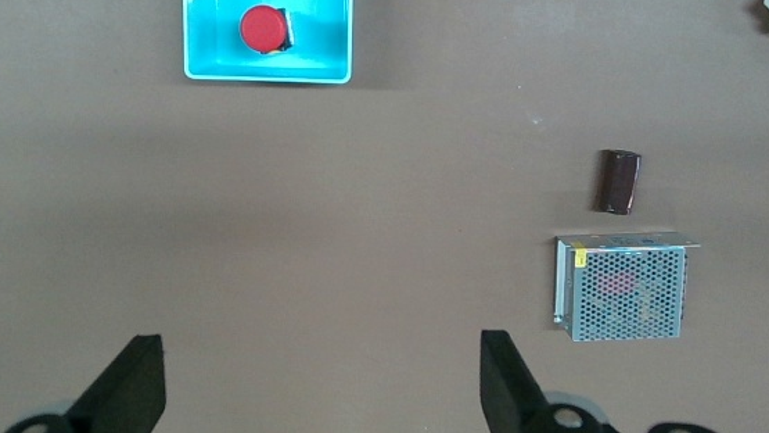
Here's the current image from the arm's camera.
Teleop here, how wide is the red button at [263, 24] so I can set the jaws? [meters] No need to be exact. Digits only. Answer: 0.04
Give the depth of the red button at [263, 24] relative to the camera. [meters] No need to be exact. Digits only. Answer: 0.44
